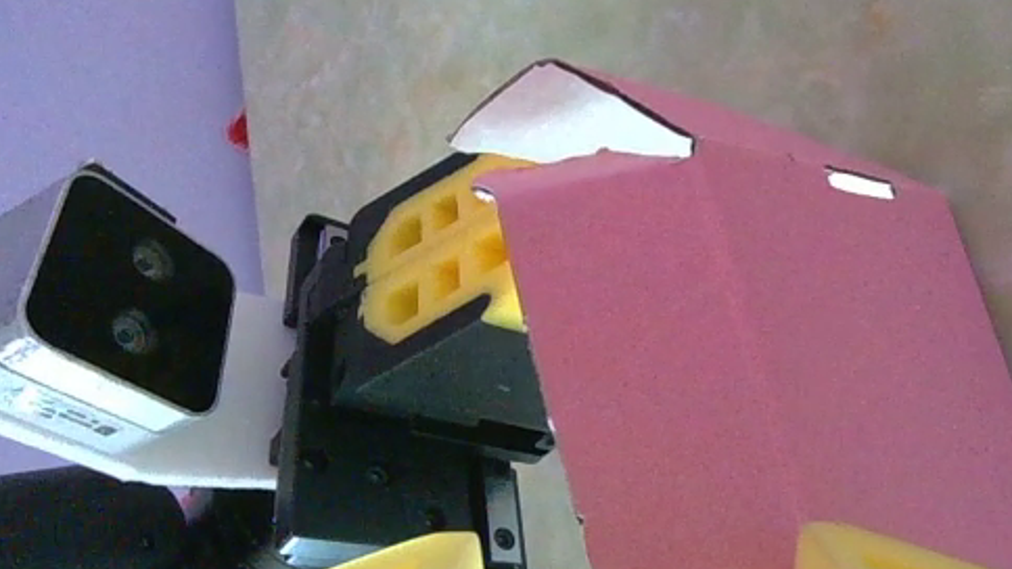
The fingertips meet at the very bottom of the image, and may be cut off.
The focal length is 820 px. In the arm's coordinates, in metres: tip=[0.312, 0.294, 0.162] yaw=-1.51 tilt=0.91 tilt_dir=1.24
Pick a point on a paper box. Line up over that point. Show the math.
Paper box: at (682, 344)
Going straight down, the gripper lands at: (676, 548)
Error right in the picture ≈ -0.011 m
Error up in the picture ≈ 0.021 m
Picture right, in the arm's axes = (cos(yaw), sin(yaw)) = (cos(-1.51), sin(-1.51)) = (0.061, -0.998)
Picture up, in the arm's axes = (-sin(yaw), cos(yaw)) = (0.998, 0.061)
Move = error right × picture right + error up × picture up = -0.011 × (0.061, -0.998) + 0.021 × (0.998, 0.061) = (0.020, 0.012) m
Goal = tip + move = (0.312, 0.294) + (0.020, 0.012) = (0.332, 0.306) m
Distance to move = √(0.020² + 0.012²) = 0.023 m
Lined up to begin with (within 0.02 m)? 0.023 ≥ 0.02, so no
